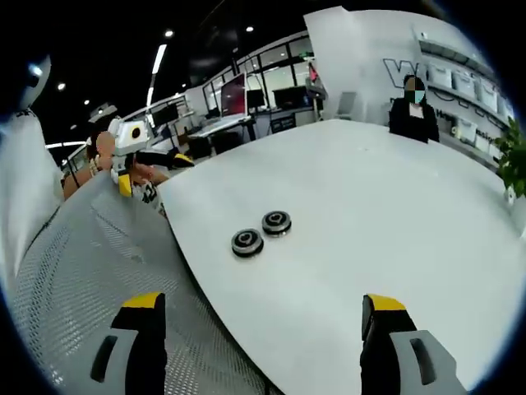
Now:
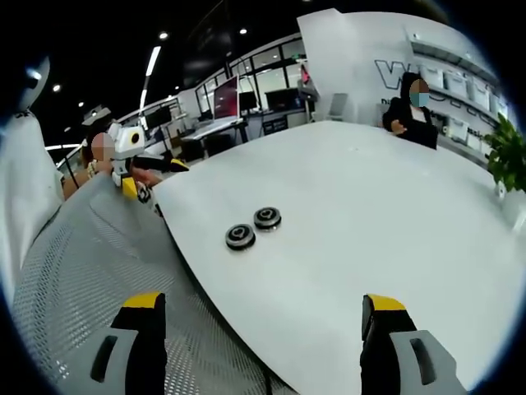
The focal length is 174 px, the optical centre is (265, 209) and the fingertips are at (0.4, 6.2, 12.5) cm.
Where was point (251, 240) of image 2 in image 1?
[259, 246]
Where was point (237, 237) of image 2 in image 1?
[244, 243]
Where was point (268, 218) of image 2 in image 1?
[277, 223]
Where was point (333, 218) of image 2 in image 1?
[342, 222]
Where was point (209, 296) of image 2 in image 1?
[211, 303]
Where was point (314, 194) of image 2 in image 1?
[323, 196]
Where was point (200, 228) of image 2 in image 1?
[206, 229]
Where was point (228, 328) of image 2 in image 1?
[229, 336]
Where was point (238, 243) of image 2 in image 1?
[245, 250]
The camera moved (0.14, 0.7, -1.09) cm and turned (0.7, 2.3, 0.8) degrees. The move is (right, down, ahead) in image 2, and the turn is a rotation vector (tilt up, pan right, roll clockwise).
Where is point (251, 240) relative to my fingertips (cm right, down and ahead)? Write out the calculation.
In image 1: (259, 246)
Lens distortion: small
With the camera's turn undone = (259, 246) rotated by (-0.7, -2.3, -0.8) degrees = (253, 248)
Parallax in y = 248 - 240 = 8 px, too small to triangulate
Estimated depth ≈ 23.7 cm
Right of the camera = (x - centre x) * depth / focal length = (251 - 265) * 23.7 / 174 = -1.9 cm
Down from the camera = (y - centre y) * depth / focal length = (240 - 209) * 23.7 / 174 = 4.2 cm
Offset = (right, down, depth) - fingertips = (-1.9, 4.2, 23.7) - (0.4, 6.2, 12.5) = (-2.3, -2.0, 11.2) cm
Between the fingers? no
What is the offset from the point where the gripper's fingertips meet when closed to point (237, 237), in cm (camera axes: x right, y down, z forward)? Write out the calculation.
In image 1: (244, 243)
Lens distortion: small
With the camera's turn undone = (244, 243) rotated by (-0.7, -2.3, -0.8) degrees = (237, 246)
Parallax in y = 246 - 237 = 9 px, too small to triangulate
Estimated depth ≈ 24.1 cm
Right of the camera = (x - centre x) * depth / focal length = (237 - 265) * 24.1 / 174 = -3.9 cm
Down from the camera = (y - centre y) * depth / focal length = (237 - 209) * 24.1 / 174 = 3.9 cm
Offset = (right, down, depth) - fingertips = (-3.9, 3.9, 24.1) - (0.4, 6.2, 12.5) = (-4.3, -2.3, 11.6) cm
Between the fingers? no
